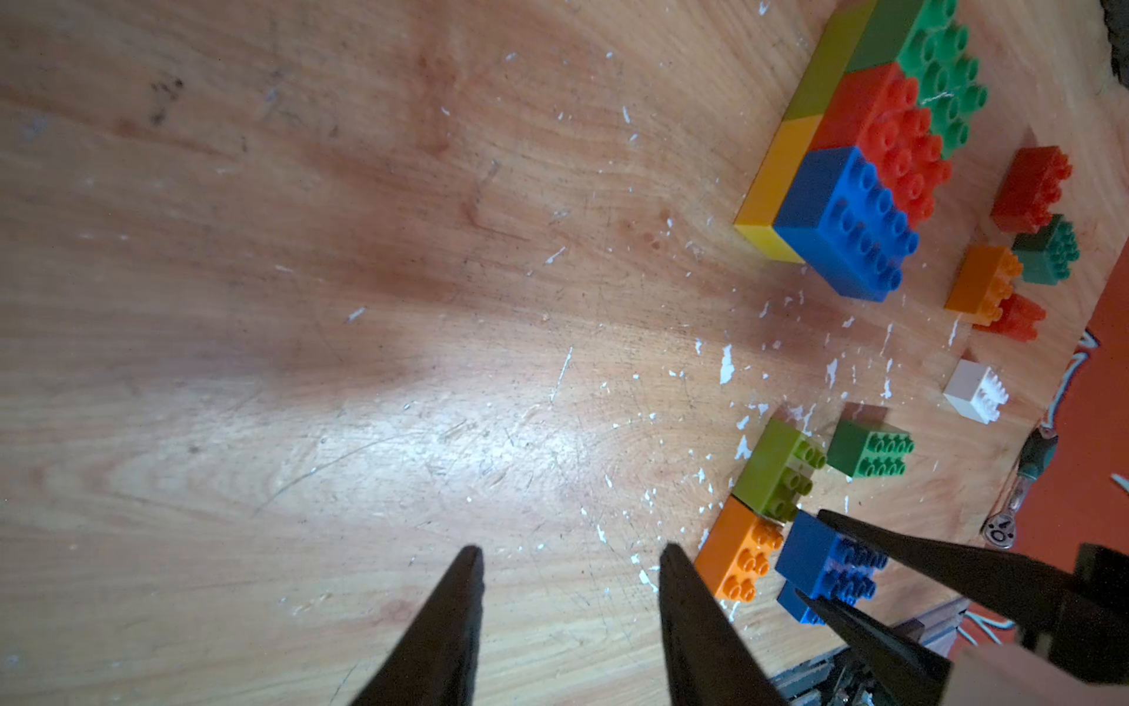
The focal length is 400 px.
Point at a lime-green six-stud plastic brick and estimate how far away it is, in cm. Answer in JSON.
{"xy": [774, 481], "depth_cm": 21.5}
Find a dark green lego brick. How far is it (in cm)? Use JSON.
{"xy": [868, 449], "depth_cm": 25.5}
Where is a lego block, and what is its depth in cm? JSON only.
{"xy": [841, 222], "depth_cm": 14.3}
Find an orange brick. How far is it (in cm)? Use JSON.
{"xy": [989, 268], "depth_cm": 28.1}
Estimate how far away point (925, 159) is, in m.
0.162
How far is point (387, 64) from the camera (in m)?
0.106
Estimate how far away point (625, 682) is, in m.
0.232
